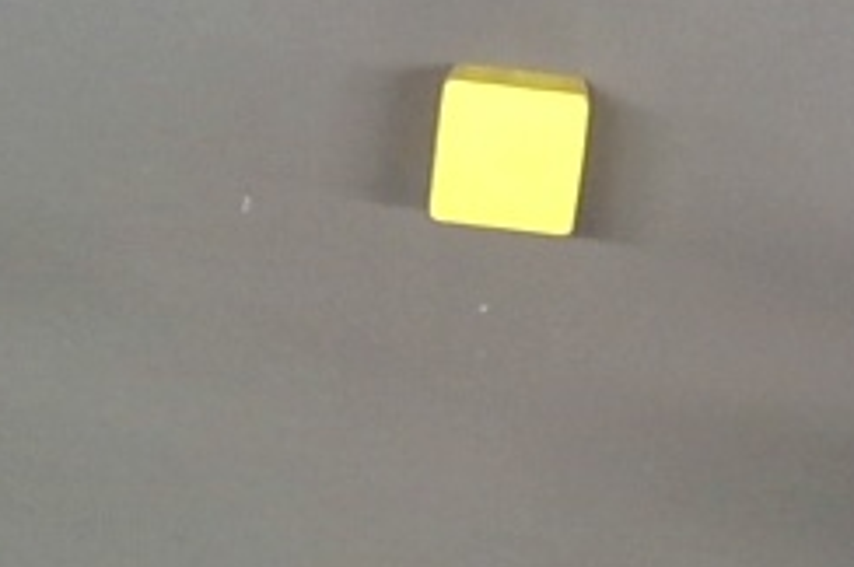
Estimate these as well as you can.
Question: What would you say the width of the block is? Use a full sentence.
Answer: To fit around the block, the fingers should spread 51 mm.

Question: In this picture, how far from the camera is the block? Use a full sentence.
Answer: From the viewpoint of this photo, the block is 458 mm away.

